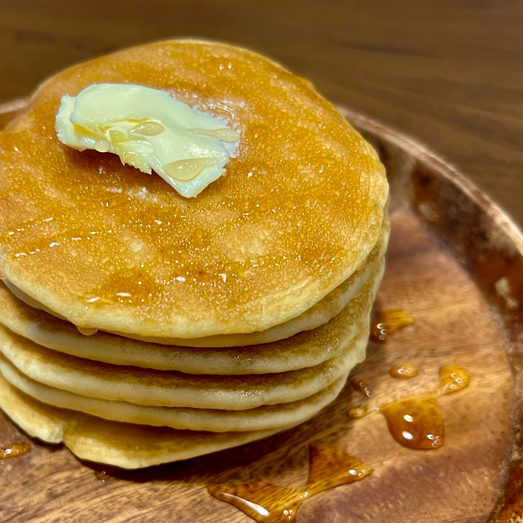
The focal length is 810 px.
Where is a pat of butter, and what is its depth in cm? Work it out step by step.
Location: (149, 132)
Edge pixels: (62, 104), (228, 159)
Apparent span = sqrt((228 - 62)^2 + (159 - 104)^2) = 175 px
Physical span ≈ 4.9 cm
Distance from the camera = focal length * physical span / apparent span = 810 * 4.9 / 175 = 22.7 cm
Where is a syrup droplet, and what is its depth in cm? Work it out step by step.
Location: (286, 498)
Edge pixels: (219, 499), (362, 462)
Apparent span = sqrt((362 - 219)^2 + (499 - 462)^2) = 148 px
Physical span ≈ 4.2 cm
Distance from the camera = focal length * physical span / apparent span = 810 * 4.2 / 148 = 23.0 cm
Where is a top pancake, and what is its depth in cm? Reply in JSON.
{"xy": [172, 236], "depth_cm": 21.8}
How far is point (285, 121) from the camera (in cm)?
24.6
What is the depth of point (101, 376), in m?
0.226
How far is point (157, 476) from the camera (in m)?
0.238
